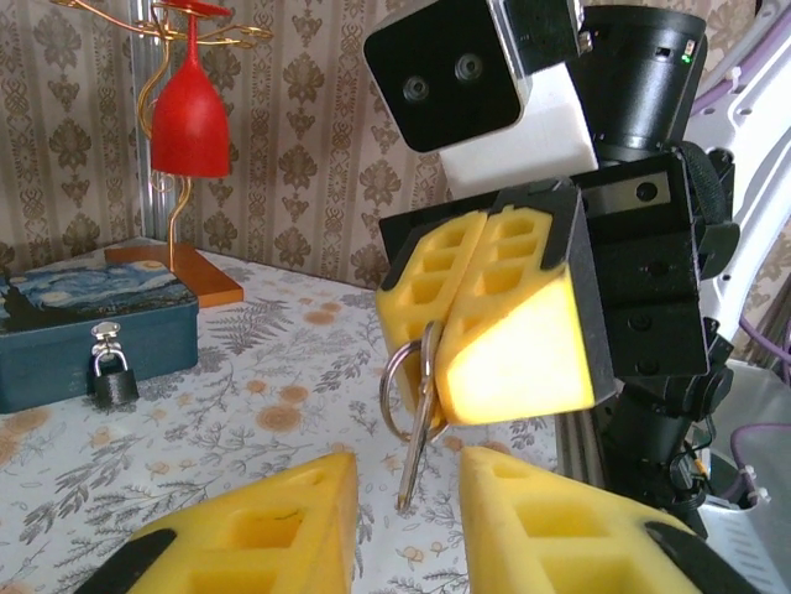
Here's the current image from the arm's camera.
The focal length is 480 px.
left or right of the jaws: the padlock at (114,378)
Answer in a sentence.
The padlock at (114,378) is positioned to the gripper's left.
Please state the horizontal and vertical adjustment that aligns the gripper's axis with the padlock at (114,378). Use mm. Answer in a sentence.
The alignment correction needed for the padlock at (114,378) in gripper coordinates is 253 mm left and 174 mm down.
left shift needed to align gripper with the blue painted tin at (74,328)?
Yes
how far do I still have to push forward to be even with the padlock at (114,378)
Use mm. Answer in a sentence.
Moving straight along its axis, the tool tip reaches the level of the padlock at (114,378) after 276 mm.
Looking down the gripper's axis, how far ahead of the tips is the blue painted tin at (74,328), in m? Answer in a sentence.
Looking down the gripper's axis, the fingertips are behind the blue painted tin at (74,328) by 0.280 m.
